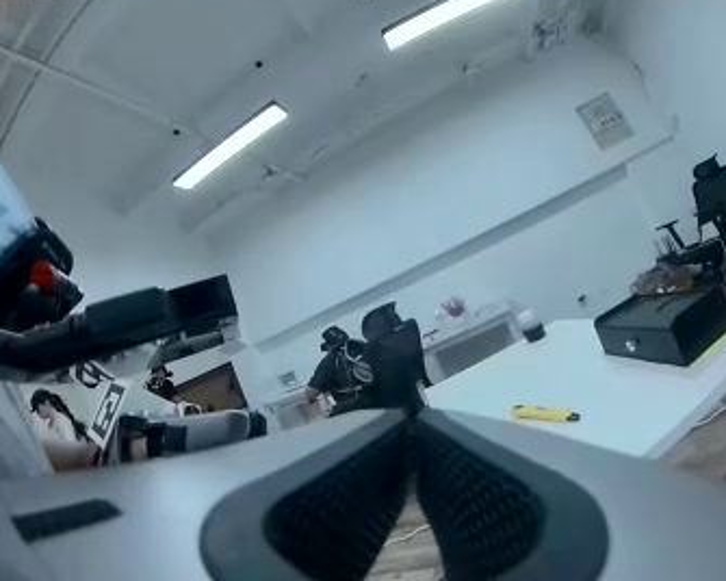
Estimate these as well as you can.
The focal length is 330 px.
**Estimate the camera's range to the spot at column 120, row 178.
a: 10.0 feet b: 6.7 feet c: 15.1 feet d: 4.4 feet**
a

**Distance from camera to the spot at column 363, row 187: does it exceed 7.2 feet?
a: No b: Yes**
b

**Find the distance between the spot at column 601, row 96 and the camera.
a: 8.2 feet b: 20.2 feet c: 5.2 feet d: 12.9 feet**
a

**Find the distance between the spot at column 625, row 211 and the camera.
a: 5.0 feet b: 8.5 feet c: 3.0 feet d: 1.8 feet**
b

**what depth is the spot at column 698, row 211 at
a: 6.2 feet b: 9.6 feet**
a

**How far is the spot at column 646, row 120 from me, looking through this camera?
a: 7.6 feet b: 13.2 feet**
a

